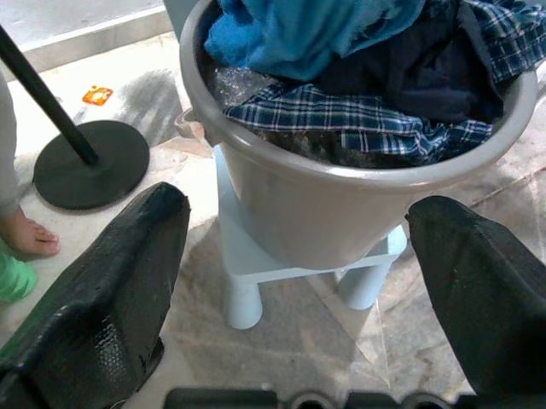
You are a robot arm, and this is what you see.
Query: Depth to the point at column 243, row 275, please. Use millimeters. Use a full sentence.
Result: The distance between the lens and the point at column 243, row 275 is 528mm.
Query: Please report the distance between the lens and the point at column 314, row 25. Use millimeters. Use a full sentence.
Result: The z-distance from the camera to the point at column 314, row 25 is 239mm.
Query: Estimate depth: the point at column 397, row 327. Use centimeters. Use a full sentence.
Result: Along the camera's viewing axis, the point at column 397, row 327 is 76.2cm out.
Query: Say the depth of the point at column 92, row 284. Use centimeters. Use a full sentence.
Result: From where the picture was taken, the point at column 92, row 284 is about 6.0cm away.
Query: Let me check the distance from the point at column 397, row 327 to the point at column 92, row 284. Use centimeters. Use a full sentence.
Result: The distance from the point at column 397, row 327 to the point at column 92, row 284 is 80.9cm.
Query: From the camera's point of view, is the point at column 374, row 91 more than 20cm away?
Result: yes
